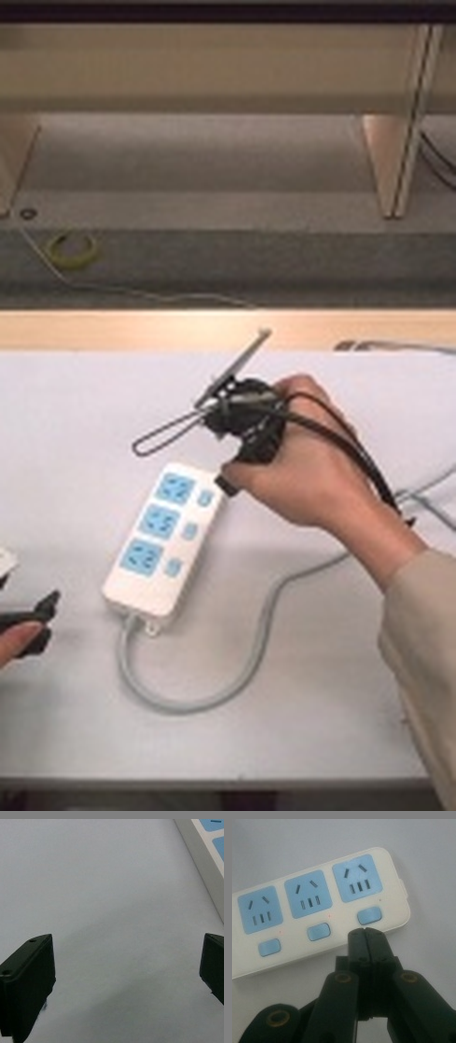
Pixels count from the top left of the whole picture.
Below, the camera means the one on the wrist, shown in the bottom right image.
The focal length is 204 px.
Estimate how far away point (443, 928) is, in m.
0.184
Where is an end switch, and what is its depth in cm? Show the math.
Location: (369, 915)
Edges: (358, 919), (380, 911)
Size in pixels = √((380 − 358)² + (919 − 911)²) = 23 px
Actual size ≈ 1.8 cm
Distance from the camera = focal length × actual size ÷ size in pixels = 204 × 1.8 ÷ 23 = 16.0 cm
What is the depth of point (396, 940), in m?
0.185
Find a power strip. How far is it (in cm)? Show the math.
Location: (308, 912)
Edges: (291, 874), (318, 954)
Size in pixels = √((318 − 291)² + (954 − 874)²) = 84 px
Actual size ≈ 7.0 cm
Distance from the camera = focal length × actual size ÷ size in pixels = 204 × 7.0 ÷ 84 = 17.0 cm
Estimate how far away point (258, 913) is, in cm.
16.6
